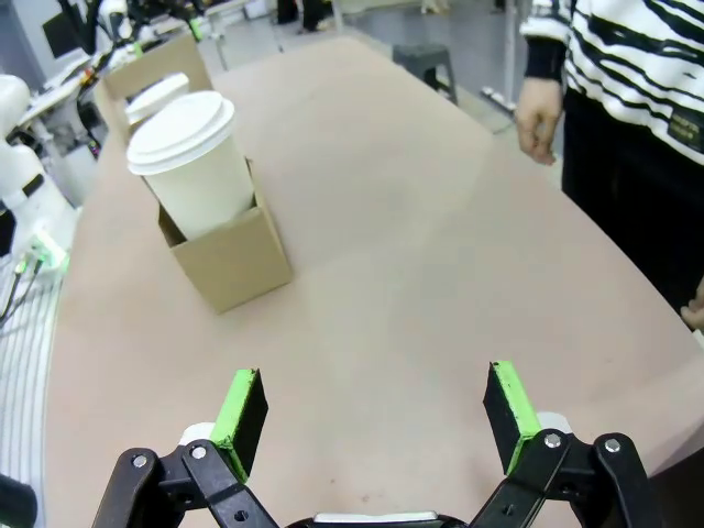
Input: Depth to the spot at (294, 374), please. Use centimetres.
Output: About 31.0 centimetres from the camera.
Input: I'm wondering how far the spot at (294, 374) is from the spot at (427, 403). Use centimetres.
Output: 10.7 centimetres
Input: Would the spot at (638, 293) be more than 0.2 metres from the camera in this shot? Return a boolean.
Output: true
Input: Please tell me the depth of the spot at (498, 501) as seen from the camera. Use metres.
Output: The depth is 0.076 metres.
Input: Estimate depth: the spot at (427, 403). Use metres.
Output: Its depth is about 0.277 metres.
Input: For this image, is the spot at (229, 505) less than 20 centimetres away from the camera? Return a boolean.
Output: true
